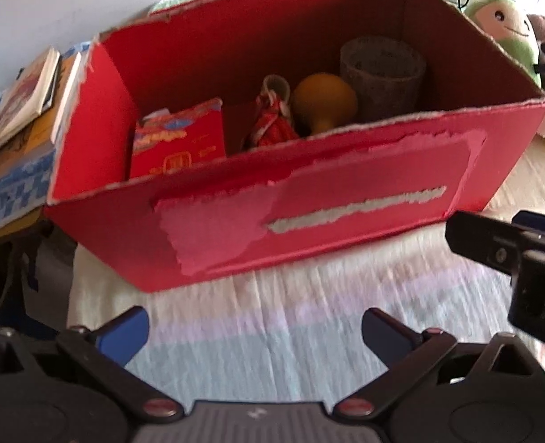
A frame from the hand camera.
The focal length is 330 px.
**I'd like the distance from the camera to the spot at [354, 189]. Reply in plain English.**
The spot at [354, 189] sits 17.6 centimeters from the camera.

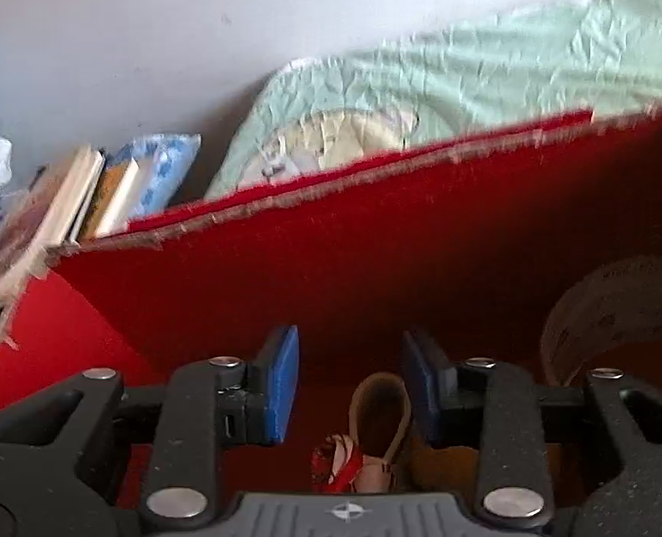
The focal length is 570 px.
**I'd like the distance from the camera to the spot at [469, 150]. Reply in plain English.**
The spot at [469, 150] sits 18.7 centimeters from the camera.

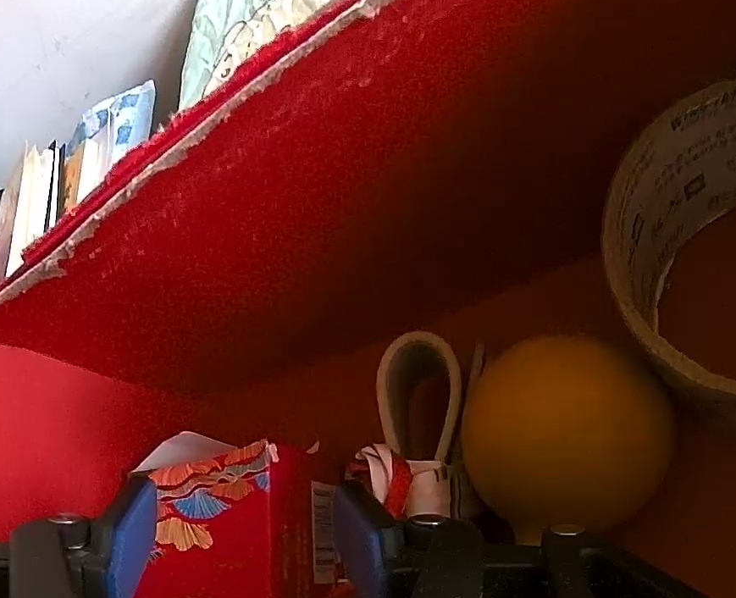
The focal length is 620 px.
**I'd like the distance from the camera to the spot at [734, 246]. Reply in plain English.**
The spot at [734, 246] sits 18.3 centimeters from the camera.

